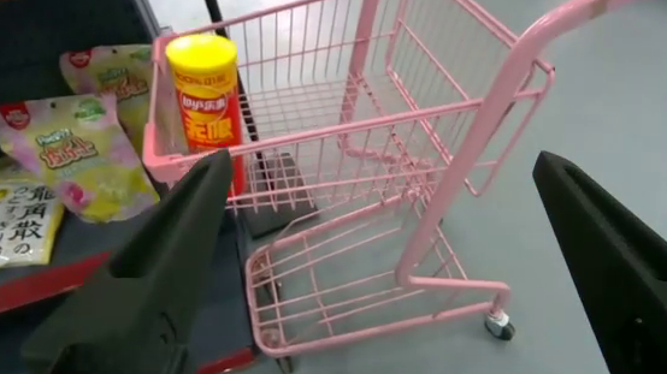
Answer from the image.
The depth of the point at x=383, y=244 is 1186 millimetres.
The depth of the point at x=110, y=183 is 615 millimetres.
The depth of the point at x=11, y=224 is 637 millimetres.
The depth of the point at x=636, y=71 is 1712 millimetres.
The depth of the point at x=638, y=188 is 1331 millimetres.
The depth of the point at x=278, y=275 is 1090 millimetres.
